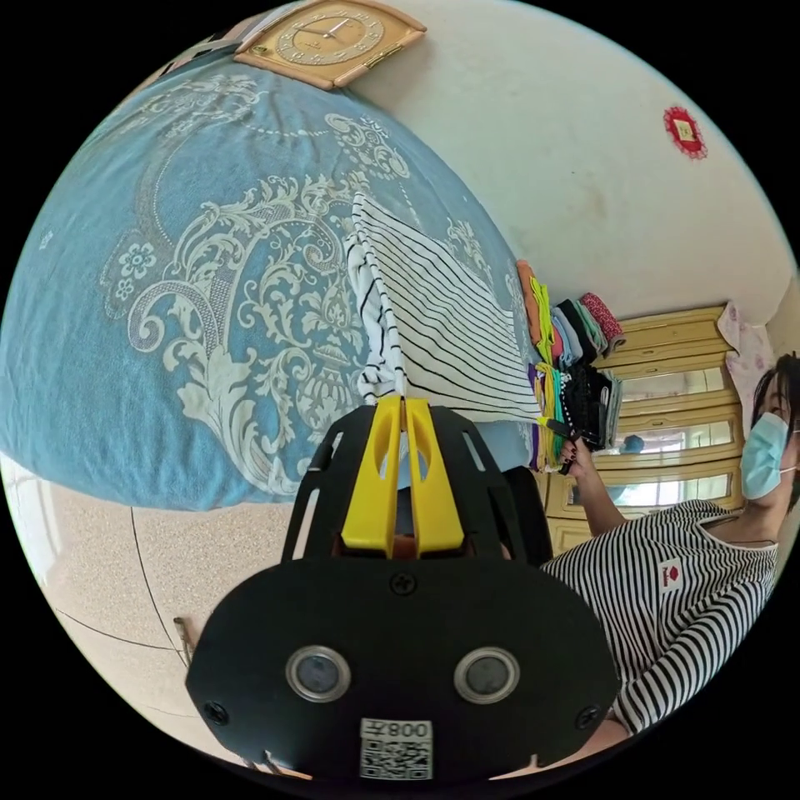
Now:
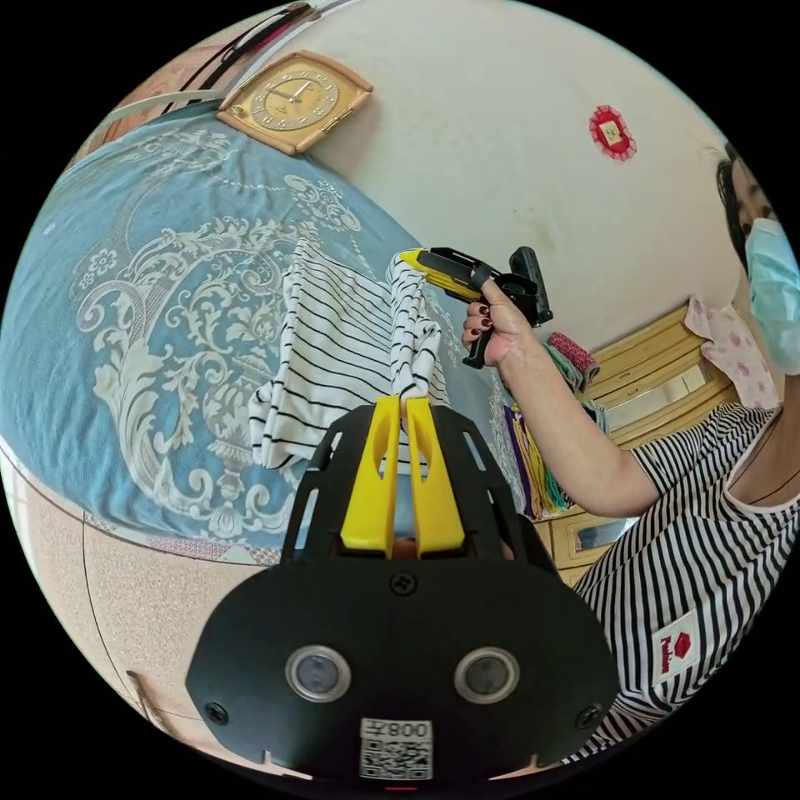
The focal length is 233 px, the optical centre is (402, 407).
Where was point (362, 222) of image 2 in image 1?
[410, 166]
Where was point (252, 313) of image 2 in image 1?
[321, 297]
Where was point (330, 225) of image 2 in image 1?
[379, 173]
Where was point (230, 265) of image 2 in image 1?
[289, 241]
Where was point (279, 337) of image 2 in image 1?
[352, 319]
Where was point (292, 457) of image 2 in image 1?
hidden
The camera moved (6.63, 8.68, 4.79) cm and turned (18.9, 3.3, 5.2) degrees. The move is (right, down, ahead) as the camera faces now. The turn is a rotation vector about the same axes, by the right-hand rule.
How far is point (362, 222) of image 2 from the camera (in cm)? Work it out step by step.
Match in image 1: (410, 166)
Lens distortion: too large to triangulate
Estimated depth ≈ 62.2 cm
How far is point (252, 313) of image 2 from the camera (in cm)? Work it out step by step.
Match in image 1: (321, 297)
Lens distortion: too large to triangulate
Estimated depth ≈ 25.7 cm
